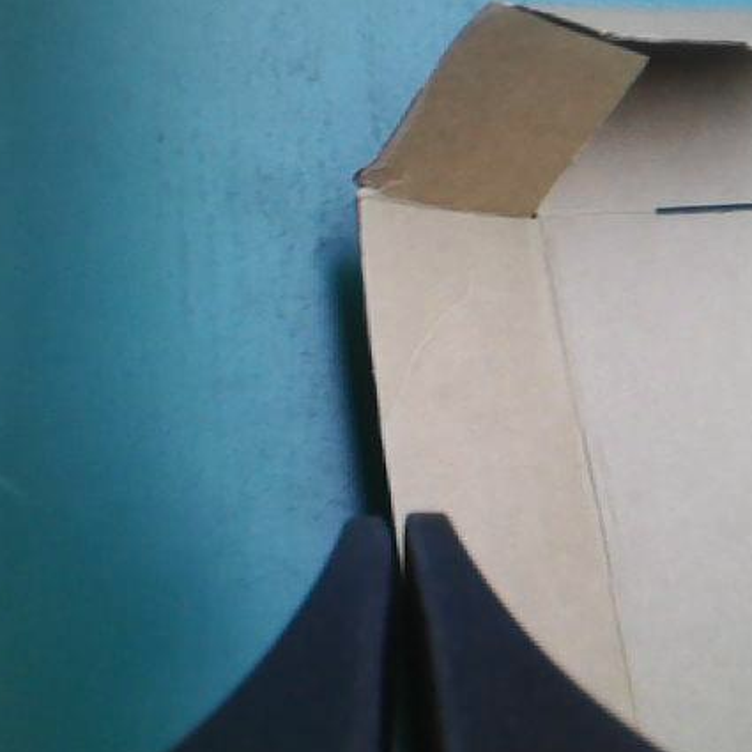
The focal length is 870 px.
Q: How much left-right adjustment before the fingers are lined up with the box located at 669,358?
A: 12.9 cm to the right
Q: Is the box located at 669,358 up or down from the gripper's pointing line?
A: down
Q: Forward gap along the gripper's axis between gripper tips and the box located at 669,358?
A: approx. 27.0 cm
